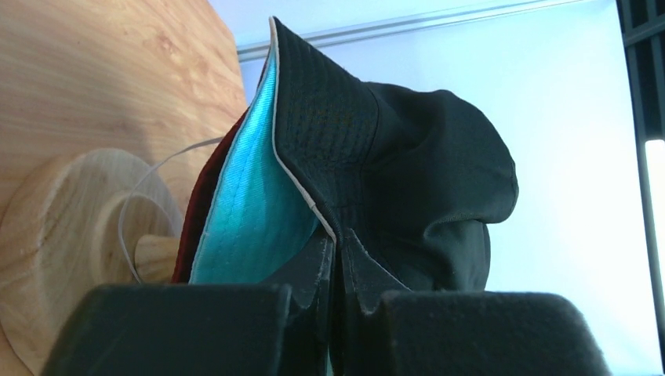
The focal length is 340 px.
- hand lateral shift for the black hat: Right by 2.9 cm
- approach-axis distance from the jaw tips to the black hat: 4.8 cm
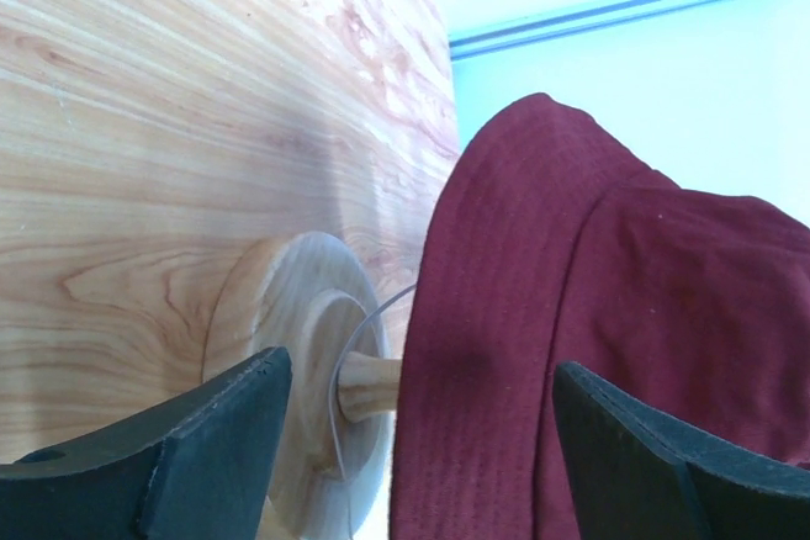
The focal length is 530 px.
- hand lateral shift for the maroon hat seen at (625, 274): Right by 6.9 cm
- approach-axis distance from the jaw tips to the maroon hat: 4.3 cm
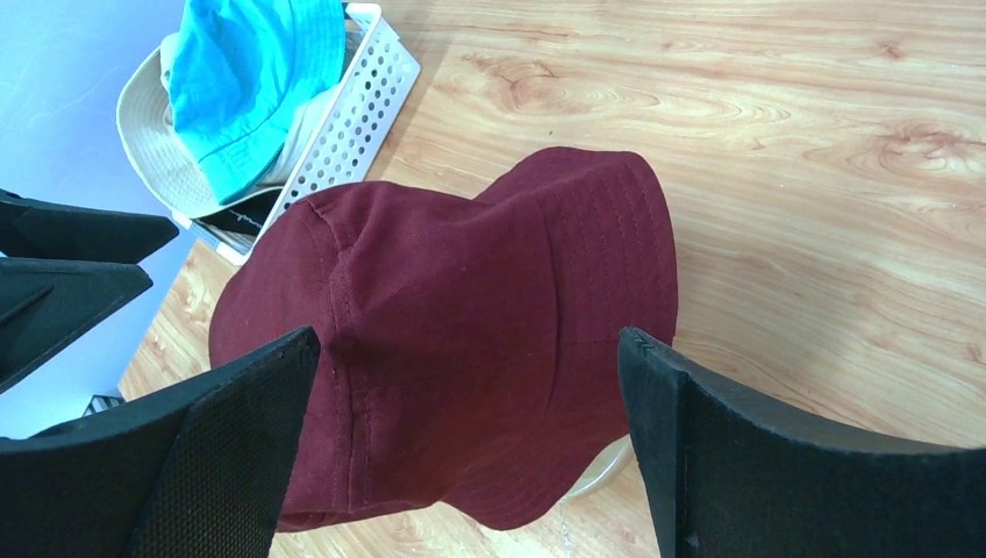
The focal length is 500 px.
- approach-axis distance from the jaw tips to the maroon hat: 1.9 cm
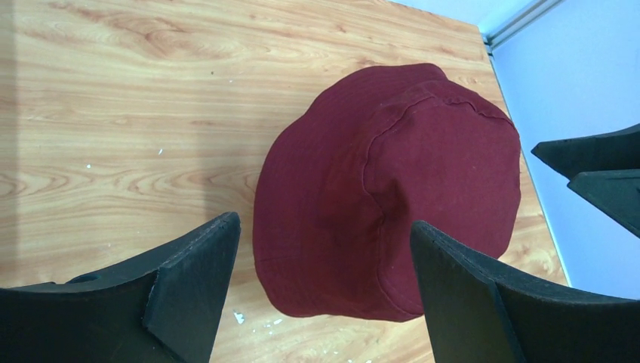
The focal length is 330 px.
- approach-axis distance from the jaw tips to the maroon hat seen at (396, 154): 5.8 cm
